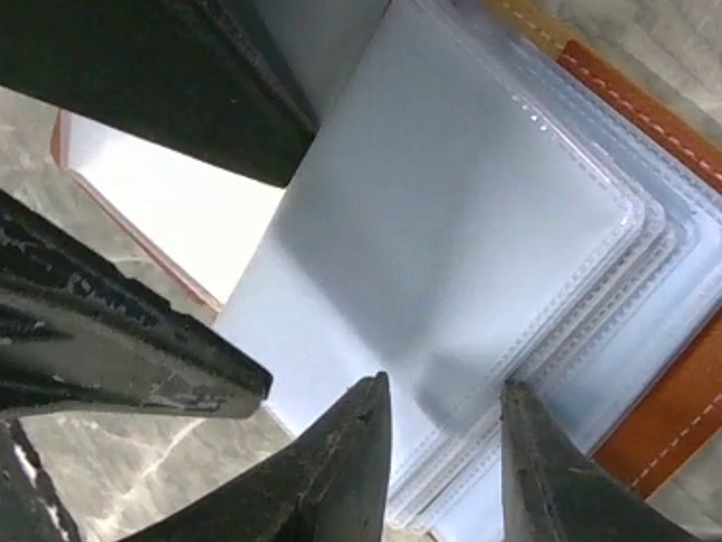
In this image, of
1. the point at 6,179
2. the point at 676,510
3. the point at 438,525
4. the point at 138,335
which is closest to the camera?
the point at 138,335

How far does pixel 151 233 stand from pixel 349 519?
0.120m

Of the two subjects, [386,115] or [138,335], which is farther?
[386,115]

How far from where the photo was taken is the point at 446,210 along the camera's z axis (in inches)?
5.73

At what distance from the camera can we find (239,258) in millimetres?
189

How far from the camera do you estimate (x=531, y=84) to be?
0.133m

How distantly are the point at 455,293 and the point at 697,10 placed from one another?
61 mm

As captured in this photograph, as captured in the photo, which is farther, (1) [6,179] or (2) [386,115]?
(1) [6,179]

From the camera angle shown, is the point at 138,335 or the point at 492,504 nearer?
the point at 138,335

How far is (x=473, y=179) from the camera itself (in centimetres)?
14.1

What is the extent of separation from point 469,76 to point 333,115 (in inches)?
1.13

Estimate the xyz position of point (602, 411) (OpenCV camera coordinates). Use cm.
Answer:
(4.2, 2.4, 14.0)

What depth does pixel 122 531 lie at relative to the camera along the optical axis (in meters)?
0.269

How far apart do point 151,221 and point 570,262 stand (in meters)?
0.108

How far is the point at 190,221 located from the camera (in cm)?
19.5

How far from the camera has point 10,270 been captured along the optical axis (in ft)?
0.348

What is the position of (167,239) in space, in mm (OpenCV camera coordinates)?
(-44, -7, 201)

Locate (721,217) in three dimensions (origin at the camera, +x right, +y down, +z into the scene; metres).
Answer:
(0.055, -0.008, 0.123)

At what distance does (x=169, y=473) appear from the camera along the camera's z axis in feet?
0.801

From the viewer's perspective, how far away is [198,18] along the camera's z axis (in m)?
0.141

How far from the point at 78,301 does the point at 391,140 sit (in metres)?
0.061

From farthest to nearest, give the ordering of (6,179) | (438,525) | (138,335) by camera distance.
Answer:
1. (6,179)
2. (438,525)
3. (138,335)
